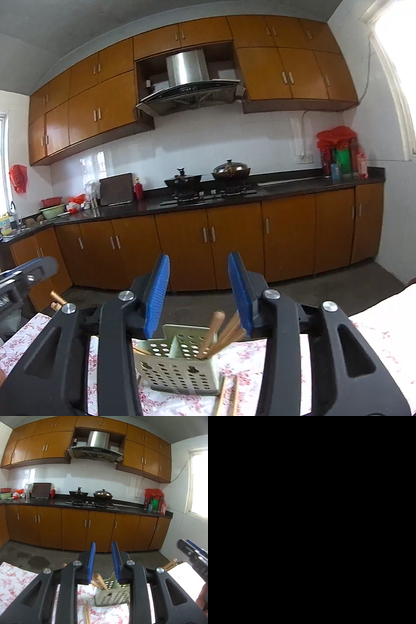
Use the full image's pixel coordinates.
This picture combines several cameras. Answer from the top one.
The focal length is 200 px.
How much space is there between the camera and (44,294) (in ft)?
3.987

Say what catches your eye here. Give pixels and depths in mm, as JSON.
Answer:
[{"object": "pale green perforated utensil holder", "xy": [179, 365], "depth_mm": 202}]

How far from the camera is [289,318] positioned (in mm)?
67

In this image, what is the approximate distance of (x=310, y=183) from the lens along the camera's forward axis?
144.2 centimetres

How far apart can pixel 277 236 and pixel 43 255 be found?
2.034 metres

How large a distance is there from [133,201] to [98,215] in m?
0.411

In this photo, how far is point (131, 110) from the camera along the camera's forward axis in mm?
1440

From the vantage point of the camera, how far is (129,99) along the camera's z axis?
1.419 meters

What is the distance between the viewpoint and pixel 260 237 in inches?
53.40

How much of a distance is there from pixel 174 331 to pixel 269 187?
4.771ft

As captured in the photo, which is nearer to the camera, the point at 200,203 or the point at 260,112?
the point at 200,203

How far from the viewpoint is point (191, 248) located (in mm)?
1413

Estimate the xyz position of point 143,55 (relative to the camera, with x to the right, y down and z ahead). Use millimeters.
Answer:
(-561, -1384, 1320)

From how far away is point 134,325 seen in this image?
0.069m

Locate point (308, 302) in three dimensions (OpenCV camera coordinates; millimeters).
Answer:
(718, 662, 1153)

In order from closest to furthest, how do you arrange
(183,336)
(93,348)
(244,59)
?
(183,336) < (93,348) < (244,59)

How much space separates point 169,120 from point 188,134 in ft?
0.847

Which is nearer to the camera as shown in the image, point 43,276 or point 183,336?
point 43,276
